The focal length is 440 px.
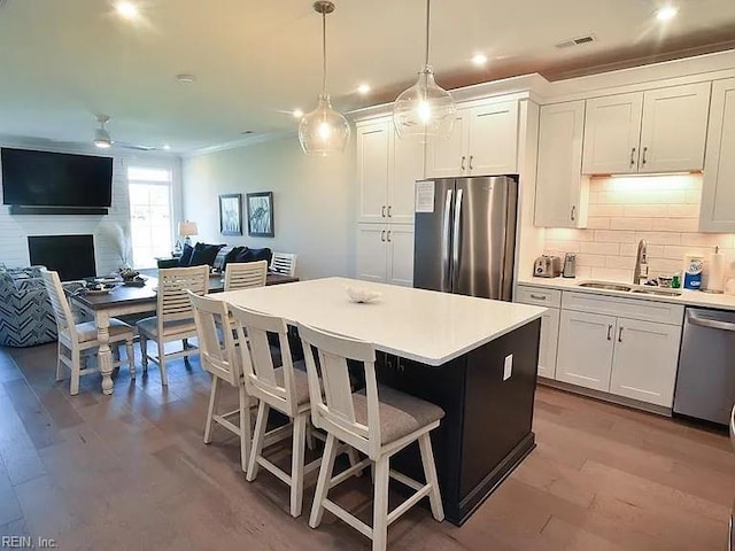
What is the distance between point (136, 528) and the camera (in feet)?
6.64

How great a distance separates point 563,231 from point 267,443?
308 cm

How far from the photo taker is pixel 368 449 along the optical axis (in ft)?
5.73

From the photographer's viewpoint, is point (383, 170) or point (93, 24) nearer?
point (93, 24)

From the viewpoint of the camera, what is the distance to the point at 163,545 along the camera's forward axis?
1917mm

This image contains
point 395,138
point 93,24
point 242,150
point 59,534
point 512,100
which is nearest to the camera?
point 59,534

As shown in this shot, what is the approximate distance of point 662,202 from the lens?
346cm

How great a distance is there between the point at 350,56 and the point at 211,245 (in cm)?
482

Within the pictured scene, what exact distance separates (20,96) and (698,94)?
6048mm

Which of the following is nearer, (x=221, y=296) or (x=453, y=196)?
(x=221, y=296)

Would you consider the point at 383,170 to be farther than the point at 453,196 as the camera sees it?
Yes

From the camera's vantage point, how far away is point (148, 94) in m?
4.37

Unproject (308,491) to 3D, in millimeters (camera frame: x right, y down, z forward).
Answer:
(-312, 1141, 2297)

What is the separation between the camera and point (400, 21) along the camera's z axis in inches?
106

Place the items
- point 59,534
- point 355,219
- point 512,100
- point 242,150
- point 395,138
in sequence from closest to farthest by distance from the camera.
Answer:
point 59,534 → point 512,100 → point 395,138 → point 355,219 → point 242,150

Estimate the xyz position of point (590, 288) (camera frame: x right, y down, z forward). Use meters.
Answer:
(1.72, 0.10, 3.36)

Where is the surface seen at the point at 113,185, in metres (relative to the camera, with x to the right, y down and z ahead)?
(-4.66, -1.65, 7.98)

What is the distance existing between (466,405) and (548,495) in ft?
2.52

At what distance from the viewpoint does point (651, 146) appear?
3180 mm

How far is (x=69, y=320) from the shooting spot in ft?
11.6

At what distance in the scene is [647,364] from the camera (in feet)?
10.3

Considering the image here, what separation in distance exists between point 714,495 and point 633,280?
1.76m

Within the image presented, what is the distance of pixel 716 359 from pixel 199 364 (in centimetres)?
421
